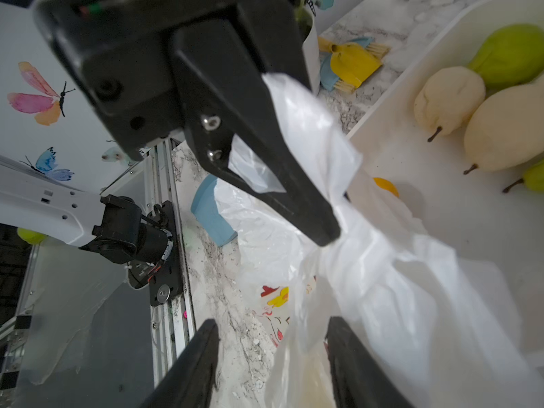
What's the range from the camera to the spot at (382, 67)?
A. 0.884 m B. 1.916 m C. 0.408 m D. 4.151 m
C. 0.408 m

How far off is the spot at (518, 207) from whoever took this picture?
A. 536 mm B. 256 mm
B. 256 mm

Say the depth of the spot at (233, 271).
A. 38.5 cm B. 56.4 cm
A. 38.5 cm

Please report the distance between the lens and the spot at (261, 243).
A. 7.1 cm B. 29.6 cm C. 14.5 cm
C. 14.5 cm

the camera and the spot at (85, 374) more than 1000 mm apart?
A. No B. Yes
A. No

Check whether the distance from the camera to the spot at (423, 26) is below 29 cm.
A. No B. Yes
A. No

